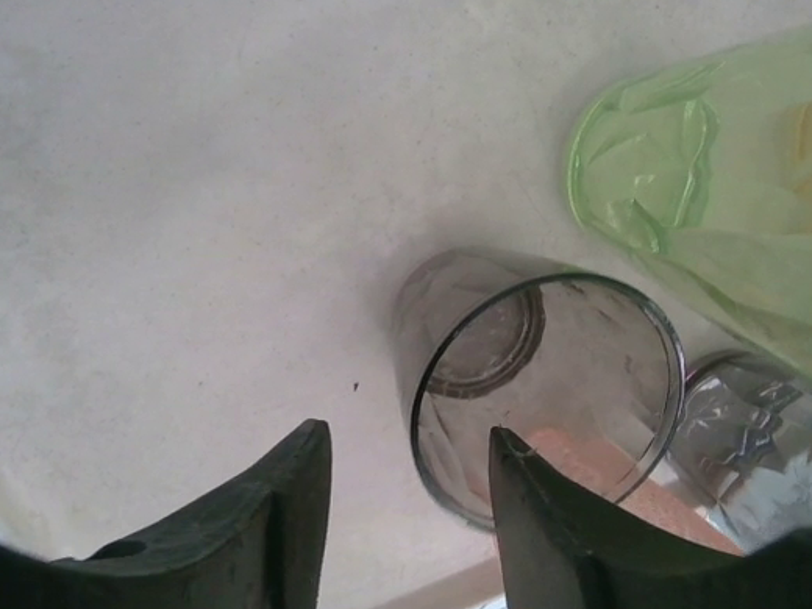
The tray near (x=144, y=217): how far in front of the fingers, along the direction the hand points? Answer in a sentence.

To be level with the tray near (x=144, y=217), the gripper must still advance 7.3 centimeters.

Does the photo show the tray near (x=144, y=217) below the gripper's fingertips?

No.

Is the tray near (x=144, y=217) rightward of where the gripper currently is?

no

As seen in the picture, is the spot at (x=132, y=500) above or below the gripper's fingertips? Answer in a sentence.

The spot at (x=132, y=500) appears below the gripper's fingertips in the picture.

